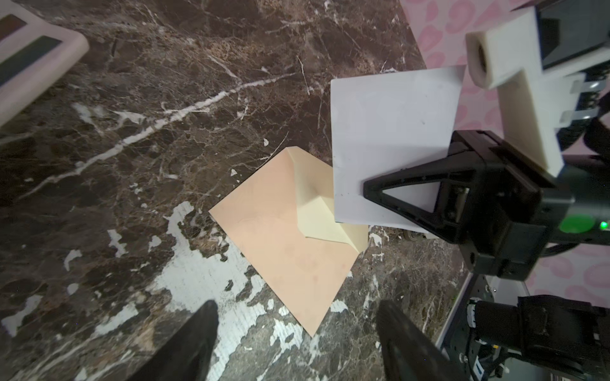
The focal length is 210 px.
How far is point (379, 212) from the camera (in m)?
0.198
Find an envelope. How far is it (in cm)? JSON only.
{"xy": [282, 200], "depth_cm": 23.8}
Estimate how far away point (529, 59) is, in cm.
11.0
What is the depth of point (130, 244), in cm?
16.3
